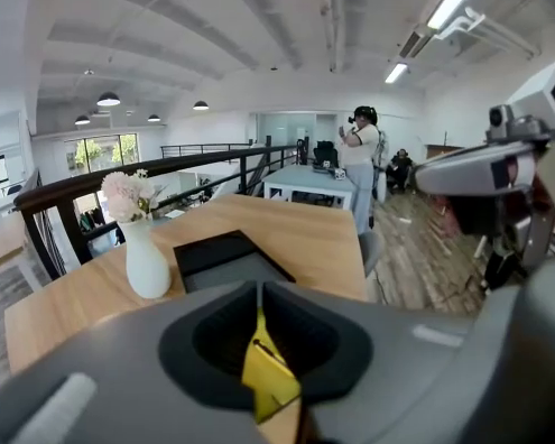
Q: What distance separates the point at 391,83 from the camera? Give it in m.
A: 3.715 m.
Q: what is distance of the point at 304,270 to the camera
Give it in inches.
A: 19.4 in.
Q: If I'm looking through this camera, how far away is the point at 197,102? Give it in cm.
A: 428.0 cm.
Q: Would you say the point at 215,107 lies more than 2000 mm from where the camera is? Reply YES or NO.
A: YES.
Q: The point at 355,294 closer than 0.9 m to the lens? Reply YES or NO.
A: YES.
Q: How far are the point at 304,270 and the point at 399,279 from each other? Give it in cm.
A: 156.4 cm.
